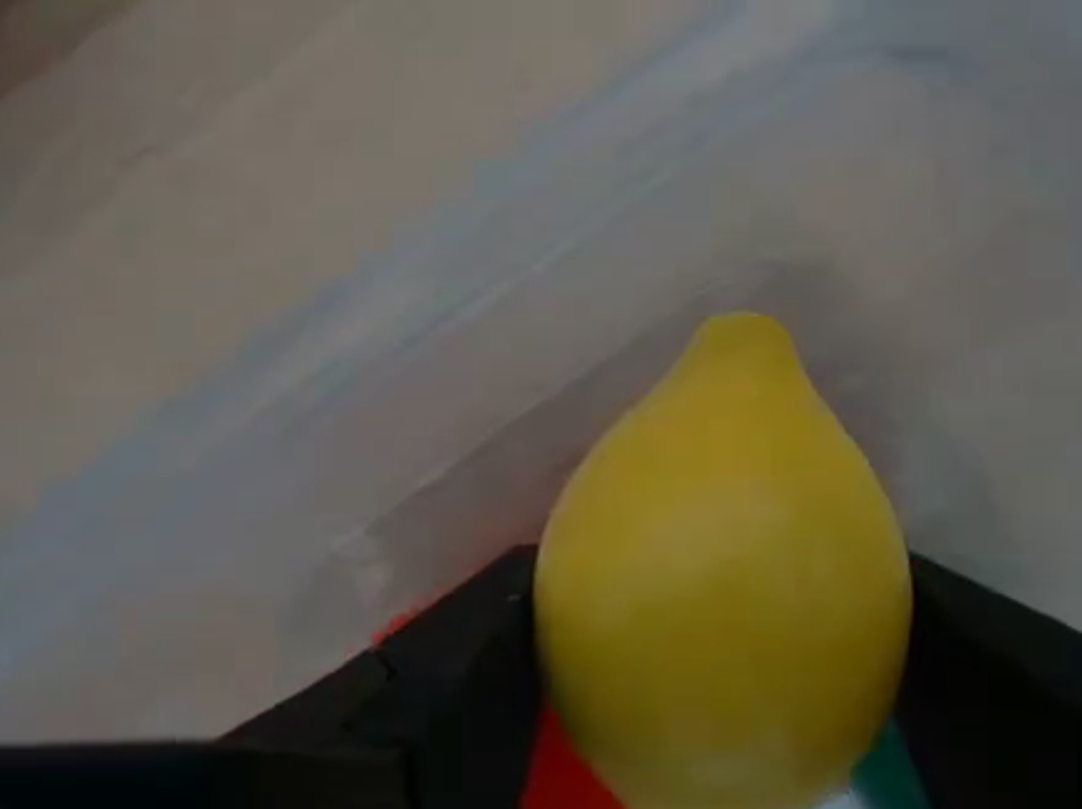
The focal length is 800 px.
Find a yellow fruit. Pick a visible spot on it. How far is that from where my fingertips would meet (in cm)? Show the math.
Where the fingertips would meet: pixel (710, 593), depth ≈ 11.0 cm
Yellow fruit: pixel (724, 582), depth ≈ 7.9 cm
Ahead = object depth − fingertip depth = 7.9 − 11.0 = -3.1 cm
Right of the fingertips ≈ -0.1 cm
Down from the fingertips ≈ -0.6 cm
Distance = √(ahead² + right² + down²) = √((-3.1)² + (-0.1)² + (-0.6)²) = 3.2 cm
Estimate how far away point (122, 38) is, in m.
0.125
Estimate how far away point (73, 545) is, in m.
0.145
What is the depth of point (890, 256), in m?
0.136
